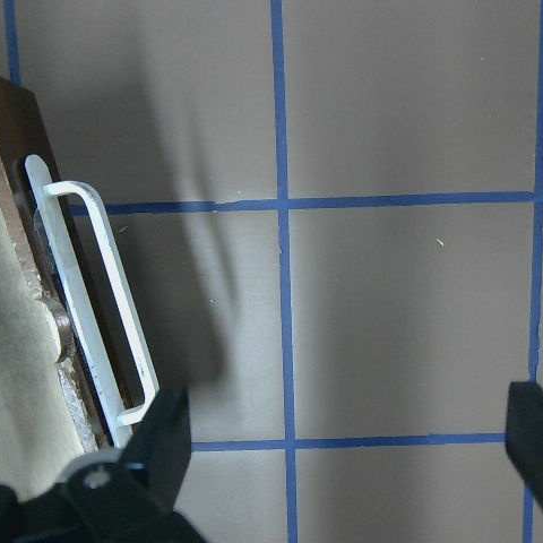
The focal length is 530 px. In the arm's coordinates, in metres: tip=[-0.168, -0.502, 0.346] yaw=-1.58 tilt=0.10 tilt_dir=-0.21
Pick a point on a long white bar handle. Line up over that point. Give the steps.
Long white bar handle: at (46, 191)
Spot straight below the gripper: (322, 272)
Gap right in the picture ≈ -0.179 m
Gap up in the picture ≈ 0.071 m
Picture right, in the arm's axes = (cos(yaw), sin(yaw)) = (cos(-1.58), sin(-1.58)) = (-0.009, -1.000)
Picture up, in the arm's axes = (-sin(yaw), cos(yaw)) = (1.000, -0.009)
Move = gap right · picture right + gap up · picture up = -0.179 · (-0.009, -1.000) + 0.071 · (1.000, -0.009) = (0.073, 0.178) m
Target = tip + move = (-0.168, -0.502) + (0.073, 0.178) = (-0.095, -0.324) m
Length of the move = √(0.073² + 0.178²) = 0.192 m
Lined up already (within 0.02 m)? 0.192 ≥ 0.02, so no
